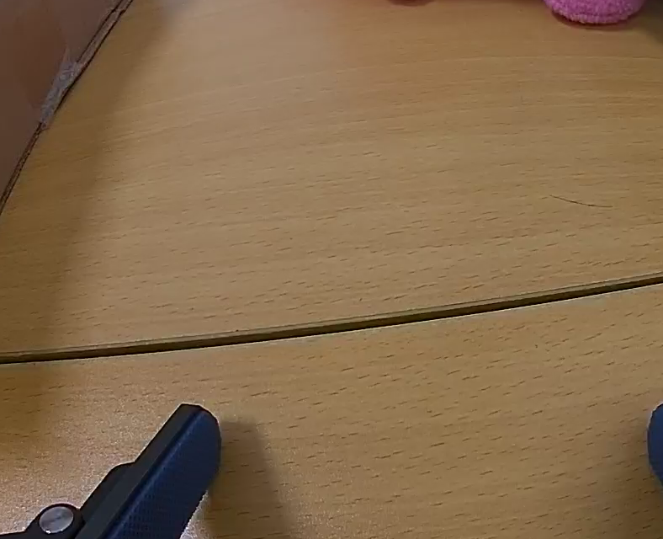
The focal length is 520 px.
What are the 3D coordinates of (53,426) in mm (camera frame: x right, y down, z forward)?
(-83, 45, 130)

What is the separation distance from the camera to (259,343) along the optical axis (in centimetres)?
13.4

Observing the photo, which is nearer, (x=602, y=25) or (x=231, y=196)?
(x=231, y=196)

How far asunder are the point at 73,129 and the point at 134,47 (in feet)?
0.21

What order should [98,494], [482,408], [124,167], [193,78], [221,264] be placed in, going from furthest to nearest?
1. [193,78]
2. [124,167]
3. [221,264]
4. [482,408]
5. [98,494]

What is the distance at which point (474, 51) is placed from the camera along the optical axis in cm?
19.3

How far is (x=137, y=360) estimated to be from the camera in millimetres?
137

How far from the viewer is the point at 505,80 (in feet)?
0.59

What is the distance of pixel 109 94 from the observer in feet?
0.73

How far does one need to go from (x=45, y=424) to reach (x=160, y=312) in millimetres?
50

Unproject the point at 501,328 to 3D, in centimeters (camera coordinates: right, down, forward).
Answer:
(4.2, 1.5, 12.4)

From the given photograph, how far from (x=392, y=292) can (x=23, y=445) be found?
11.9 cm

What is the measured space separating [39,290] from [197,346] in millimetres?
71

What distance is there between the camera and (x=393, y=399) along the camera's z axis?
0.391 ft

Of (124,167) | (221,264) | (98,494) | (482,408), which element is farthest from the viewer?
(124,167)

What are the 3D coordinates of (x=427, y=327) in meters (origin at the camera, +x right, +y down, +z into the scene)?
(0.024, 0.015, 0.128)

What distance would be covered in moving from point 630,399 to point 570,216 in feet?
0.19

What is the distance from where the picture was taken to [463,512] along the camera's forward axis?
10.1 centimetres

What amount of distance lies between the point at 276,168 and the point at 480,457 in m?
0.11

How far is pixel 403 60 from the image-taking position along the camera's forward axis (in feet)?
0.64

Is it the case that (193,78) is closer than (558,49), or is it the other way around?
(558,49)

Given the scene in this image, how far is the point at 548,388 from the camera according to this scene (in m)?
0.11

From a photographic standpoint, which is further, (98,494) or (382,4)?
(382,4)
